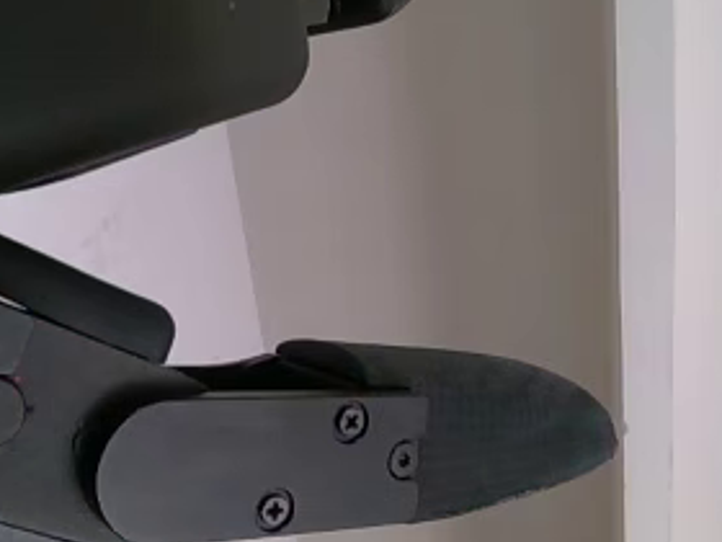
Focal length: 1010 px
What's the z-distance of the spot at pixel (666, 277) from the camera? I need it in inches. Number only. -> 19.8
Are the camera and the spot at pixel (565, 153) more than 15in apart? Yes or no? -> yes
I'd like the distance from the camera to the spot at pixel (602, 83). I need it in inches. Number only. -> 20.0
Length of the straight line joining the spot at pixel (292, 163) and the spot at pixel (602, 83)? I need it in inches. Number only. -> 6.5
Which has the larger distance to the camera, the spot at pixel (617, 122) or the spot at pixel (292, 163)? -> spot at pixel (292, 163)
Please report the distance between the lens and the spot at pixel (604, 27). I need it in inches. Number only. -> 19.6
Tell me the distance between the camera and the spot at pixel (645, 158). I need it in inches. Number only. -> 19.0
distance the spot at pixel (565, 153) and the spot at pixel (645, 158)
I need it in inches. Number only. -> 2.0
